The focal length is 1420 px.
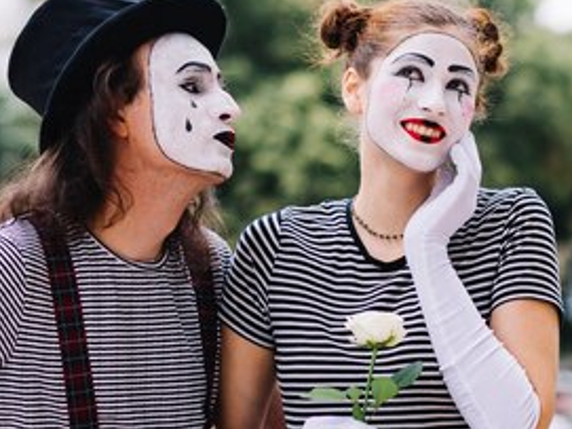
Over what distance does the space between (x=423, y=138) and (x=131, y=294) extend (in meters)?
0.60

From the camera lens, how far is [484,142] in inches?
937

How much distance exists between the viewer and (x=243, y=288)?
8.77 feet

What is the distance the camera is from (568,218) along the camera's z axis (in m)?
31.4

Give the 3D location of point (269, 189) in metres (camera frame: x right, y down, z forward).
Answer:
(-0.24, -0.35, 20.01)

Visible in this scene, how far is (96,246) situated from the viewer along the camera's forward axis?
8.60ft

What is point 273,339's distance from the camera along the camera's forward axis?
2.63 m

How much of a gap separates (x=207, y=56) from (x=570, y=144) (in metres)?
25.9

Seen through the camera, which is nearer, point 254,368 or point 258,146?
point 254,368

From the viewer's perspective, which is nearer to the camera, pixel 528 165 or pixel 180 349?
pixel 180 349

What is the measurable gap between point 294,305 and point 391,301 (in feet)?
0.61

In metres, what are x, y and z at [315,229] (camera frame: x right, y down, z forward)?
(0.05, 0.03, 2.66)

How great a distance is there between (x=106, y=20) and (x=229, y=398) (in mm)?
751

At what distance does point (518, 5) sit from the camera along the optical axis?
24674mm

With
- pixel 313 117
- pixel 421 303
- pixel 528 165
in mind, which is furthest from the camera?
pixel 528 165

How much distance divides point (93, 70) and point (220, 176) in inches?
12.4

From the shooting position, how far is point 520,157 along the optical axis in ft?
85.1

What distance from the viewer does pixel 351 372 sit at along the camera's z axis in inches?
97.9

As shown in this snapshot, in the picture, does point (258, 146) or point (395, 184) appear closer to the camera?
point (395, 184)

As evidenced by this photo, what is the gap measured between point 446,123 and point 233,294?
0.51 meters

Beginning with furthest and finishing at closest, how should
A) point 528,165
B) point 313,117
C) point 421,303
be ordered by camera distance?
1. point 528,165
2. point 313,117
3. point 421,303

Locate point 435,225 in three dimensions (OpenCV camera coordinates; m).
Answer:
(0.25, 0.02, 2.39)

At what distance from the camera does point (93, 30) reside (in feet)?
8.75
